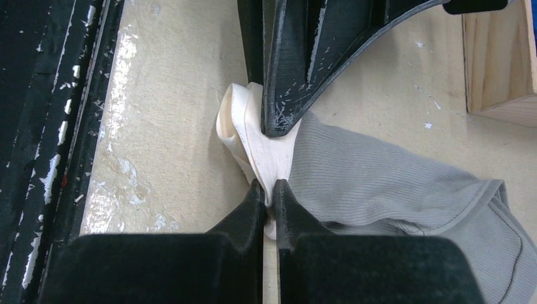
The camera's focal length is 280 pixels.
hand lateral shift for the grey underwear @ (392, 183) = right by 3.3in
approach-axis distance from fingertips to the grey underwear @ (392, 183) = 0.9in
